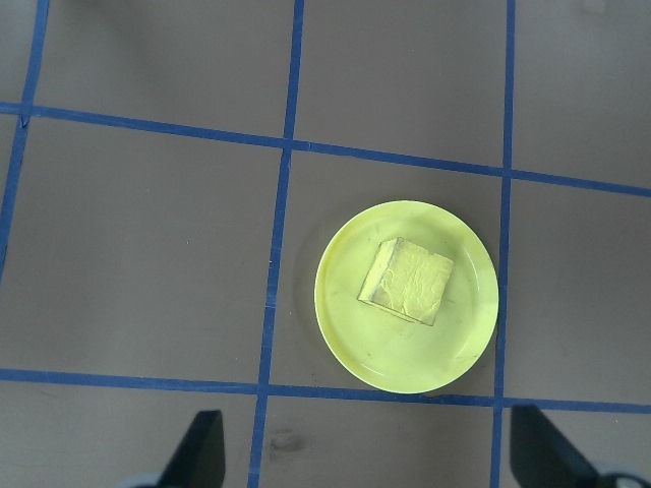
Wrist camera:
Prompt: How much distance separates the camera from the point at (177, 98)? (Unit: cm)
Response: The point at (177, 98) sits about 45.0 centimetres away.

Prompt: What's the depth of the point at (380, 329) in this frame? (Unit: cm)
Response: Maybe 45.7 centimetres.

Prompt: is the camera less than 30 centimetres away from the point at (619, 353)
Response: No

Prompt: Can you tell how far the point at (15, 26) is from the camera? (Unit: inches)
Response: Close to 17.0 inches.

